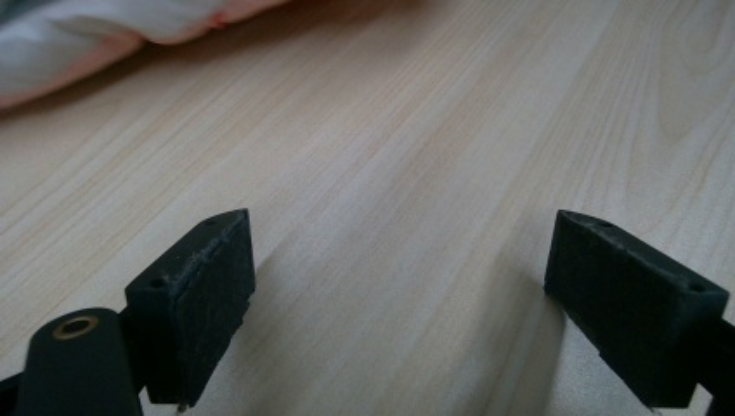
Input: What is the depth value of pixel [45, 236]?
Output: 10.9 cm
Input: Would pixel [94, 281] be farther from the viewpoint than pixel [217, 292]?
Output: yes
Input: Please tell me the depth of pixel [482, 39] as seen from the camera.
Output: 15.0 cm
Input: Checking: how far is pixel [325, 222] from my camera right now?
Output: 11.2 cm
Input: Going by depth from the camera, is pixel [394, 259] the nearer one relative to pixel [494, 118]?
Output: yes
